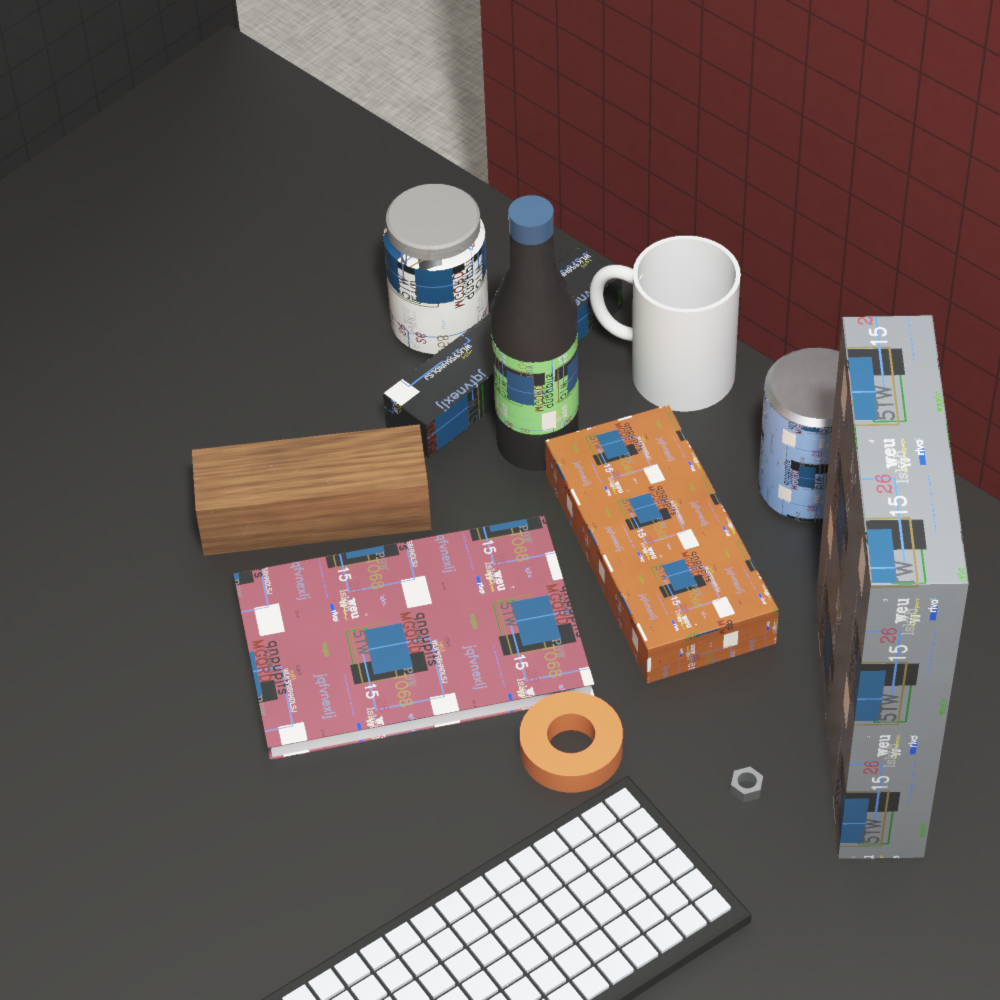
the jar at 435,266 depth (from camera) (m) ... 2.0
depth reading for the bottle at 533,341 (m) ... 1.9
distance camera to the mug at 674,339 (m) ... 2.0
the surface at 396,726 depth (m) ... 1.8
